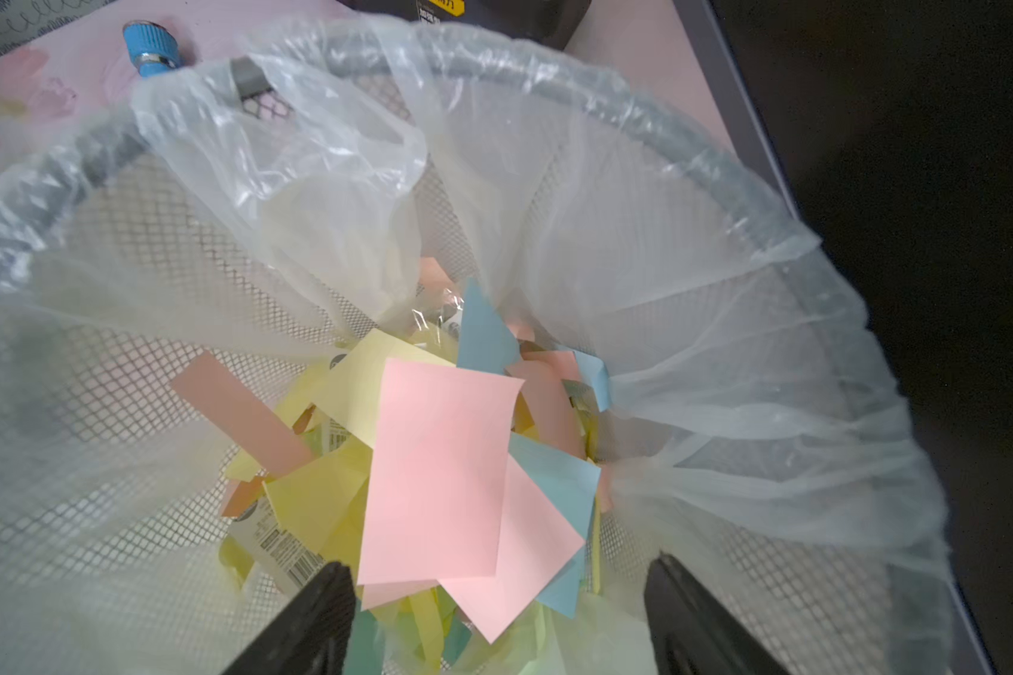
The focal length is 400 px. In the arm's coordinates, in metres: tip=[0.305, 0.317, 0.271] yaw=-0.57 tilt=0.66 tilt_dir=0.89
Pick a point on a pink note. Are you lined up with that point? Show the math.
Pink note: pixel (542, 541)
Spot straight below the gripper: (483, 524)
Offset right in the image ≈ 0.023 m
Offset up in the image ≈ -0.006 m
Image right, in the arm's axes = (cos(yaw), sin(yaw)) = (cos(-0.57), sin(-0.57)) = (0.842, -0.540)
Image up, in the arm's axes = (-sin(yaw), cos(yaw)) = (0.540, 0.842)
Move = offset right × image right + offset up × image up = 0.023 × (0.842, -0.540) + (-0.006) × (0.540, 0.842) = (0.016, -0.017) m
New position = tip + move = (0.305, 0.317) + (0.016, -0.017) = (0.321, 0.300) m
Length of the move = √(0.016² + (-0.017)²) = 0.023 m
Lined up (within 0.02 m)? 0.023 ≥ 0.02, so no
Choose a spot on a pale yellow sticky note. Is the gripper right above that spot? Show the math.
Pale yellow sticky note: pixel (311, 496)
Spot straight below the gripper: (483, 524)
Offset right in the image ≈ -0.072 m
Offset up in the image ≈ 0.007 m
Image right, in the arm's axes = (cos(yaw), sin(yaw)) = (cos(-0.57), sin(-0.57)) = (0.842, -0.540)
Image up, in the arm's axes = (-sin(yaw), cos(yaw)) = (0.540, 0.842)
Move = offset right × image right + offset up × image up = -0.072 × (0.842, -0.540) + 0.007 × (0.540, 0.842) = (-0.057, 0.045) m
New position = tip + move = (0.305, 0.317) + (-0.057, 0.045) = (0.248, 0.362) m
Length of the move = √((-0.057)² + 0.045²) = 0.073 m
Lined up (within 0.02 m)? 0.073 ≥ 0.02, so no
